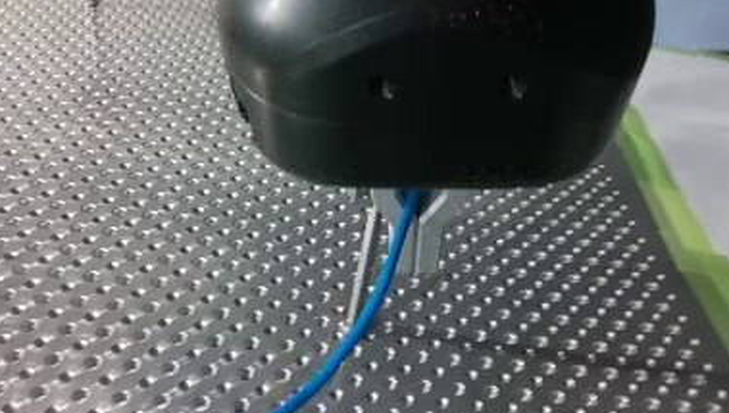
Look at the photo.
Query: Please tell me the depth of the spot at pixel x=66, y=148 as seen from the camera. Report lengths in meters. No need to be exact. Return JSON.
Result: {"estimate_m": 0.44}
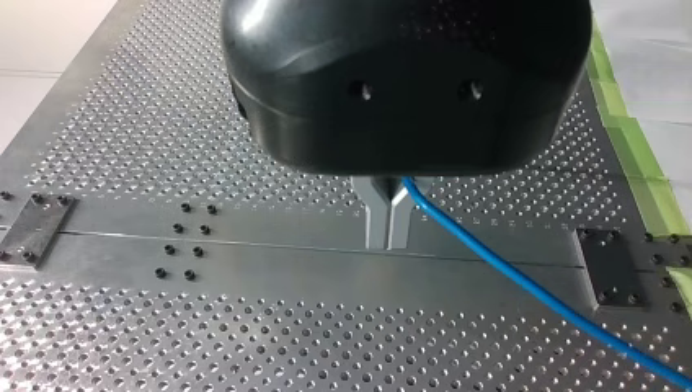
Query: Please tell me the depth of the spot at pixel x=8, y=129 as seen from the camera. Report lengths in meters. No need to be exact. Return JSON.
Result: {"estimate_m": 0.66}
